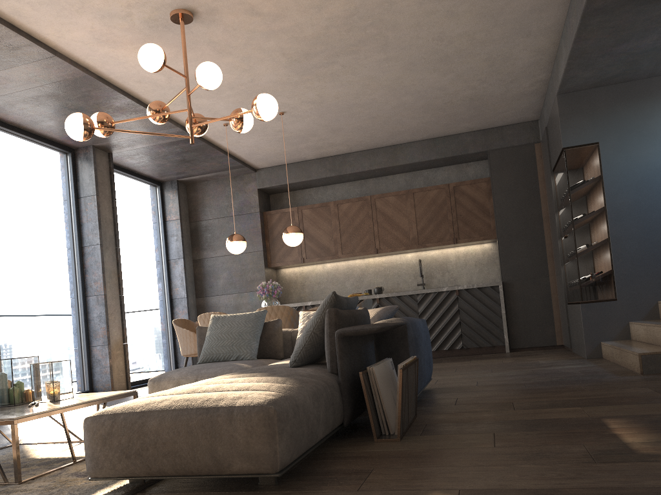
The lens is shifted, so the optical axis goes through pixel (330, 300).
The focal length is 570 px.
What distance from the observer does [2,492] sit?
2425 mm

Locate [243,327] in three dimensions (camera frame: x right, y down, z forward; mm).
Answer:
(-714, 224, 4651)

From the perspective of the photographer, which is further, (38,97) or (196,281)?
(196,281)

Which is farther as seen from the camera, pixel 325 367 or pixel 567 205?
pixel 567 205

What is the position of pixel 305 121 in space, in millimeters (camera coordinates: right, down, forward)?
(-299, -2146, 6854)

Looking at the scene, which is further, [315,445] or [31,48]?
[31,48]

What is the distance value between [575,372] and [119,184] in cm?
616

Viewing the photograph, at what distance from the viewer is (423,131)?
762cm

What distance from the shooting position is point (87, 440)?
2295 millimetres

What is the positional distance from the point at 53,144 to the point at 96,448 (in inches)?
213

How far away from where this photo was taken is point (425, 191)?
26.7 feet

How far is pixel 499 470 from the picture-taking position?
2127mm

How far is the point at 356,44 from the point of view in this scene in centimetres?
507

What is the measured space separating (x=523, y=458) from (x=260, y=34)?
400cm

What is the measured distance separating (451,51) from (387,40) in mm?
710

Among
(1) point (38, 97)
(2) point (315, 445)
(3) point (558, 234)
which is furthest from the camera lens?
(3) point (558, 234)

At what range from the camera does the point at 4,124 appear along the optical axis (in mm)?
5904

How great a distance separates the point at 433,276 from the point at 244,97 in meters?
3.87

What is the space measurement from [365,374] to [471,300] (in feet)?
16.8

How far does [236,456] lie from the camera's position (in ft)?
6.90

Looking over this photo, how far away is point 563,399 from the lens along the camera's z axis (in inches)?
140

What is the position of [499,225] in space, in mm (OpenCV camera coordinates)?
(2278, -1006, 7693)

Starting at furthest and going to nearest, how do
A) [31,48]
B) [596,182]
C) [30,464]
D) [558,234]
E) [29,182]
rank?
[558,234] → [29,182] → [596,182] → [31,48] → [30,464]
